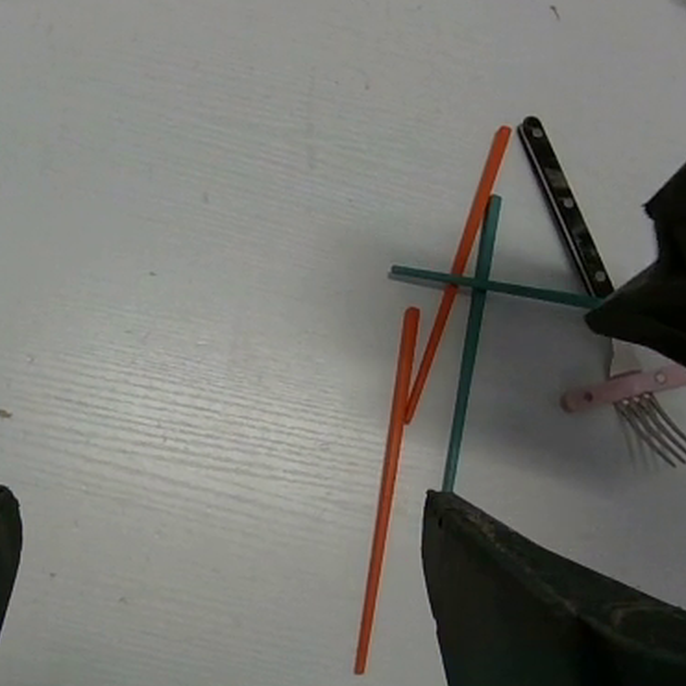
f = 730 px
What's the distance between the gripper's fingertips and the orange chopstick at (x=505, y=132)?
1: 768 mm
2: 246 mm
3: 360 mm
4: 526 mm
3
